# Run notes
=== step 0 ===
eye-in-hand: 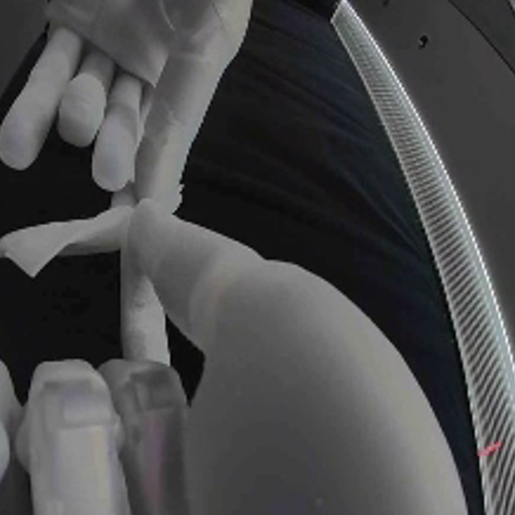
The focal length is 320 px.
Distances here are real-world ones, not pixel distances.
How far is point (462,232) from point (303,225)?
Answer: 0.94 metres
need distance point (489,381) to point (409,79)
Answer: 1.52 metres
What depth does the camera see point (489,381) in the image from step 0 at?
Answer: 1.18 metres
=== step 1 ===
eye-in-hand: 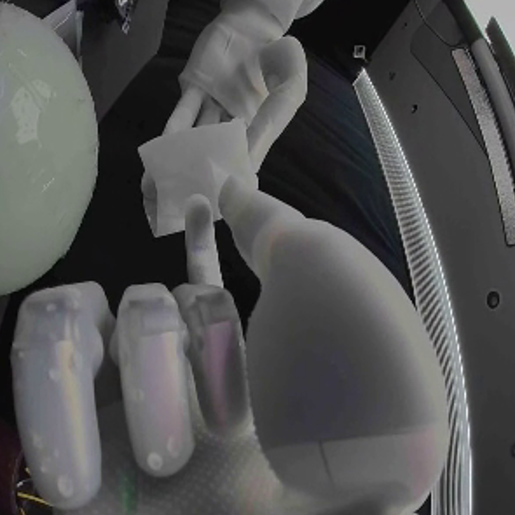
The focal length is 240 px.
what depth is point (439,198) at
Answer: 1.37 metres
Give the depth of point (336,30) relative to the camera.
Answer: 2.19 metres
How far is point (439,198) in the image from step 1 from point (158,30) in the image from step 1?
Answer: 1.80 metres
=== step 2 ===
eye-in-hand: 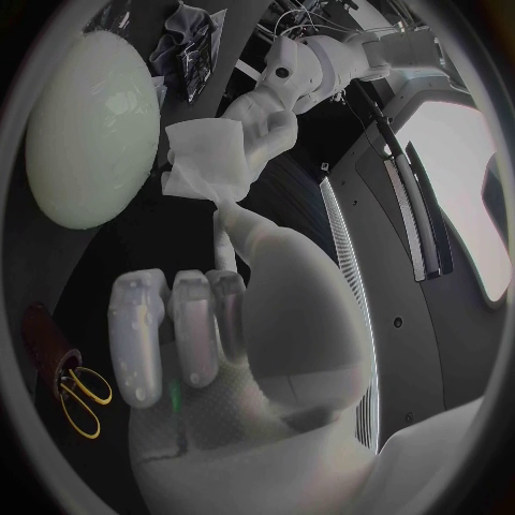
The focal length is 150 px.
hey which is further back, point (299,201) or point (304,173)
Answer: point (304,173)
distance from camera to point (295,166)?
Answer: 2.27 metres
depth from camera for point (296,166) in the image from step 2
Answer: 2.35 metres
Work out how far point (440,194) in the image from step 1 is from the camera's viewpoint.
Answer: 1.36 metres
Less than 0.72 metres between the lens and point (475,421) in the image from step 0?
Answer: no
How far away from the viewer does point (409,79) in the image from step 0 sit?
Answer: 1.91 metres
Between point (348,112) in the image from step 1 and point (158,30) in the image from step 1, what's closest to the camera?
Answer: point (158,30) in the image from step 1
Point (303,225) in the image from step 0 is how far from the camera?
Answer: 1.11 metres
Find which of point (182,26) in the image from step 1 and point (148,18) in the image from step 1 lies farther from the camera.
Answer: point (182,26) in the image from step 1
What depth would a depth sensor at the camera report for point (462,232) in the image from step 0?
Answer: 1.46 metres
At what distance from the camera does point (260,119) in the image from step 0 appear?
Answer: 1.27 metres
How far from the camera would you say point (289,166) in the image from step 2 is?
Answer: 2.08 metres
